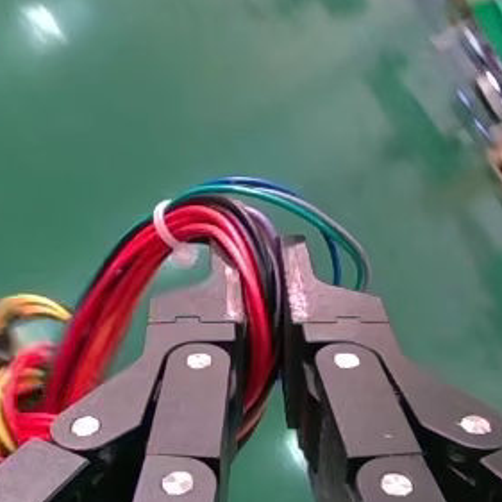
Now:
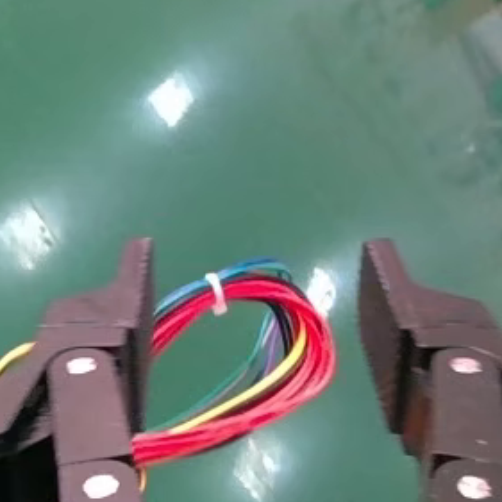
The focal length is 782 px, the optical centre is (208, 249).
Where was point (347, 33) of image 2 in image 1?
[350, 196]
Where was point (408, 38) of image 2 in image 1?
[406, 208]
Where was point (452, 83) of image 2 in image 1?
[444, 253]
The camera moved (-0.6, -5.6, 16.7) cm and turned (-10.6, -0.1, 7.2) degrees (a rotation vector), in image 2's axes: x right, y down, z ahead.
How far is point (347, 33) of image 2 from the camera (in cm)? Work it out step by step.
Same point in image 1: (350, 196)
Lens distortion: small
Without the rotation = (350, 196) rotated by (10.6, 0.1, -7.2) degrees = (339, 29)
Parallax in x = 339 - 347 = -8 px, too small to triangulate
Depth by eye ≈ 286.5 cm
